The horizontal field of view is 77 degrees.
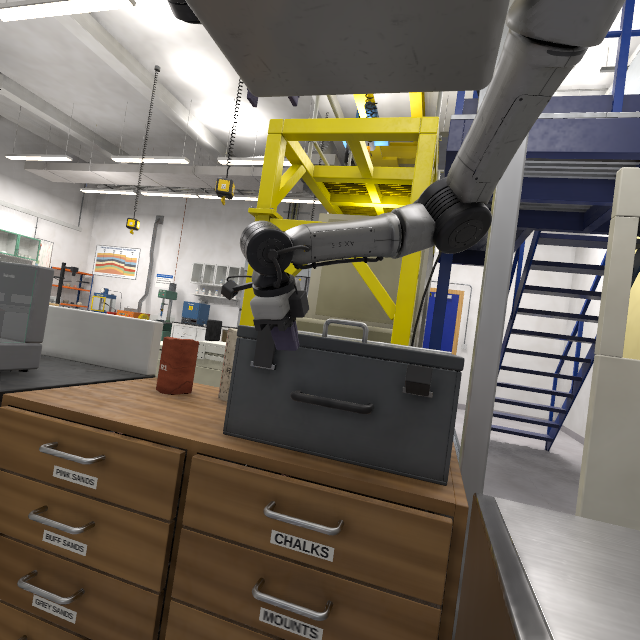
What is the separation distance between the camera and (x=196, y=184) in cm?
793.6

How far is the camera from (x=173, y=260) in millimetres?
9971

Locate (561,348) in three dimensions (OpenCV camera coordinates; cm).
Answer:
(456.5, 53.9, 751.9)

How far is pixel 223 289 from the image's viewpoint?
2.265ft

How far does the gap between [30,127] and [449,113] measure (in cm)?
872.9

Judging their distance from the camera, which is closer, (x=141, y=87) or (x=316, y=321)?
(x=316, y=321)

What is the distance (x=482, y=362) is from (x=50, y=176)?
10.521m

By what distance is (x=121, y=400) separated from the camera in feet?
3.200

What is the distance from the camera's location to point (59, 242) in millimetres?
9866

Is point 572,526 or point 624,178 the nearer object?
point 572,526

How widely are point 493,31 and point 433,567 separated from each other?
0.683 meters

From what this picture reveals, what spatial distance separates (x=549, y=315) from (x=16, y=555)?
14.308 feet

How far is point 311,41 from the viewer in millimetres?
412

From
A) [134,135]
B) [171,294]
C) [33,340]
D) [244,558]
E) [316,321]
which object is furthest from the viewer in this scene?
[171,294]

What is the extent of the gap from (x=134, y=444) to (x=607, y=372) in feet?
5.458

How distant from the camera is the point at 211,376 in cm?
412.0

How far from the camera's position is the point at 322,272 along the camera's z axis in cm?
302.1

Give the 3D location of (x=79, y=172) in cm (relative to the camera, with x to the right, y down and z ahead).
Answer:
(-497.4, -305.1, 822.6)

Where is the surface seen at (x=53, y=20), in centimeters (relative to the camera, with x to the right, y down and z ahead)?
(-345.9, -388.8, 516.2)

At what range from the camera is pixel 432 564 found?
0.603m

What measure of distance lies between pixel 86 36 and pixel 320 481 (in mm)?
6529

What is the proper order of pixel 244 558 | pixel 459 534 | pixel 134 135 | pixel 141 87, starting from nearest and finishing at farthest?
pixel 459 534 → pixel 244 558 → pixel 141 87 → pixel 134 135

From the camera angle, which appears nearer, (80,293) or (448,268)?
(448,268)
